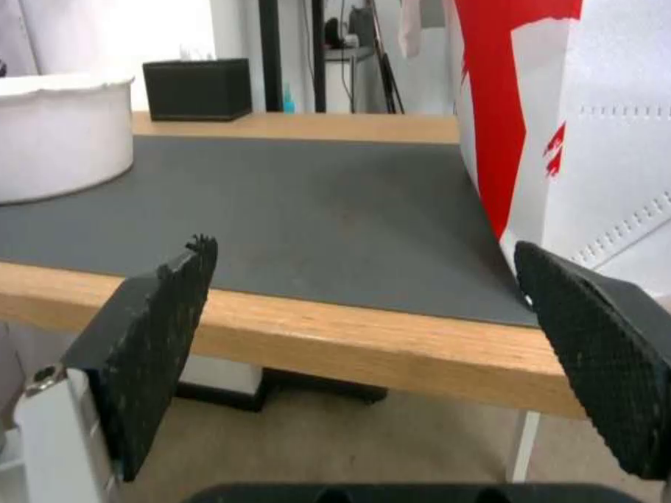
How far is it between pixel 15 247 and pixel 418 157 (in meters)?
0.49

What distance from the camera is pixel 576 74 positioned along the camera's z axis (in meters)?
0.20

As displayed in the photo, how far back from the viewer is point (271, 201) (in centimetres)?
42.3

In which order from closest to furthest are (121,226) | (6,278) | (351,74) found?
1. (6,278)
2. (121,226)
3. (351,74)

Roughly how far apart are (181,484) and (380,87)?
2601 mm

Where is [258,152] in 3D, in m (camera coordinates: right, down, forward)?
(-0.126, -0.123, 0.590)

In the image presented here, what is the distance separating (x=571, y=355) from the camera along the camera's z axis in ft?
0.32

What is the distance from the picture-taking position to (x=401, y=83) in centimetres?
302.4

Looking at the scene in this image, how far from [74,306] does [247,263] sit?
14.2cm

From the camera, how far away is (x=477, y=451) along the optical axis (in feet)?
3.60

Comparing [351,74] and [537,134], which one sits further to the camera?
[351,74]

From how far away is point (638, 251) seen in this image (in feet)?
0.73

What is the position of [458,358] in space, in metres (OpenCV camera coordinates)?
(0.080, 0.052, 0.233)

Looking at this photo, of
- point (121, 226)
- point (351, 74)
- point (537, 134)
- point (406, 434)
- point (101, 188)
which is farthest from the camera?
point (351, 74)

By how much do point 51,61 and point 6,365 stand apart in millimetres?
880

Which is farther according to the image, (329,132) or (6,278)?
(329,132)

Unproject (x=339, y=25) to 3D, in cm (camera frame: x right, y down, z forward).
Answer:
(2.4, -103.0, 216.8)

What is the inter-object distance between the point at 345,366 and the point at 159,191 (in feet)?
1.10

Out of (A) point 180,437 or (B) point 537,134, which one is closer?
(B) point 537,134

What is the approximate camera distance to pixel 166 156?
0.59 metres

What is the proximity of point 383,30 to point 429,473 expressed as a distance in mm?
2630

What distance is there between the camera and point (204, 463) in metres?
1.12

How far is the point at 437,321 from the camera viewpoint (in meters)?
0.26
